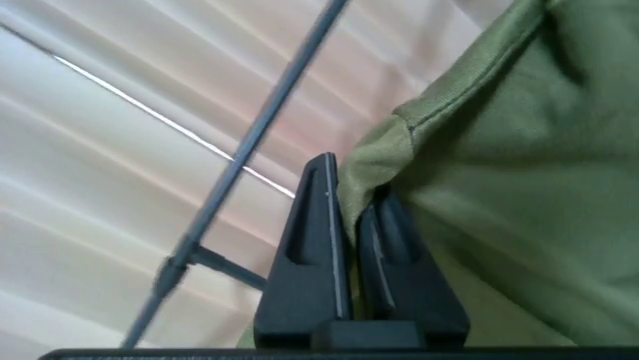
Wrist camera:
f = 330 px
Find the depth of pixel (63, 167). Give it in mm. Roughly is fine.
513
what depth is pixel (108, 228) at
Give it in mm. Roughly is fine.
542
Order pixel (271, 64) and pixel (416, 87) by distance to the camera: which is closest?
pixel (271, 64)
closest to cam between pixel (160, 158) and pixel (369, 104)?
pixel (160, 158)
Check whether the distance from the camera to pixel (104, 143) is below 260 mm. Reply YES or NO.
NO
